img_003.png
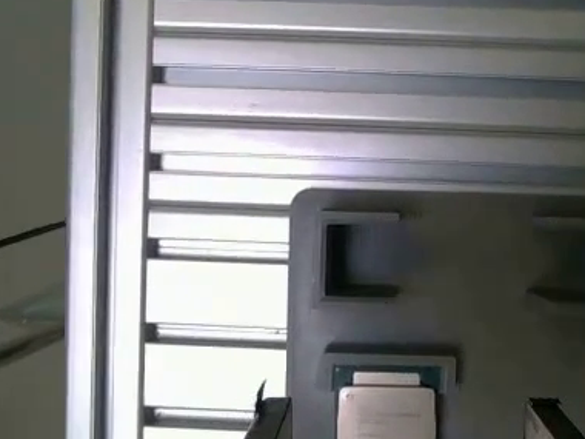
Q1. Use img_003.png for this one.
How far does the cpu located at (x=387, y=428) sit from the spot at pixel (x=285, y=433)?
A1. 0.13 m.

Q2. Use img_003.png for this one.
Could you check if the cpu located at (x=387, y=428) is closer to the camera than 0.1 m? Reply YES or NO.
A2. NO.

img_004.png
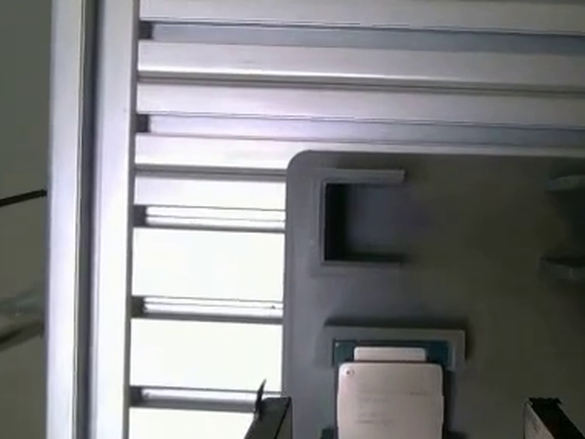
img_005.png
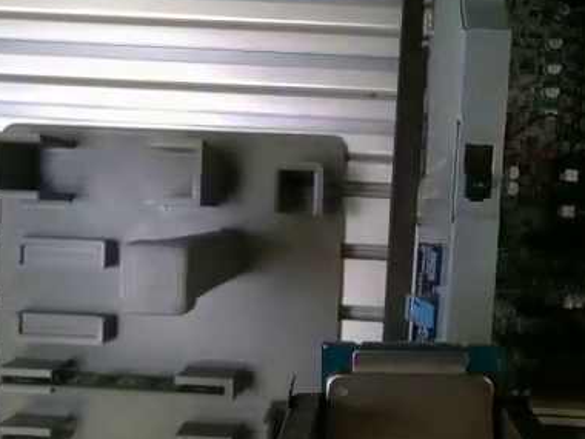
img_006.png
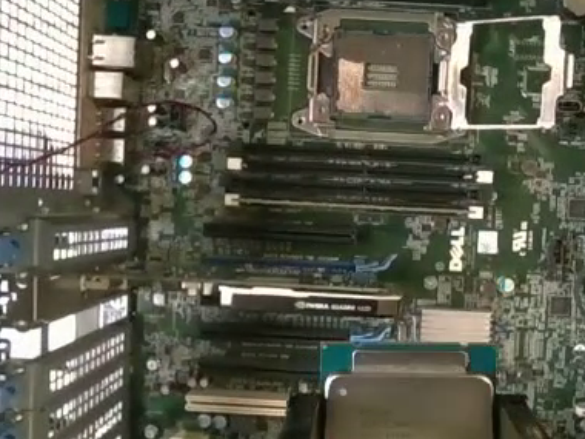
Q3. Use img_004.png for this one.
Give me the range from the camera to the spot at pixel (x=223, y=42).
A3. 0.27 m.

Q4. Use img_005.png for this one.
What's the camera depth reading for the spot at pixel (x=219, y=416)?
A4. 0.39 m.

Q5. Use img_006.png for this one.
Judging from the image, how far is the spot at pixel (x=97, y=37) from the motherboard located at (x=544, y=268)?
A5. 0.29 m.

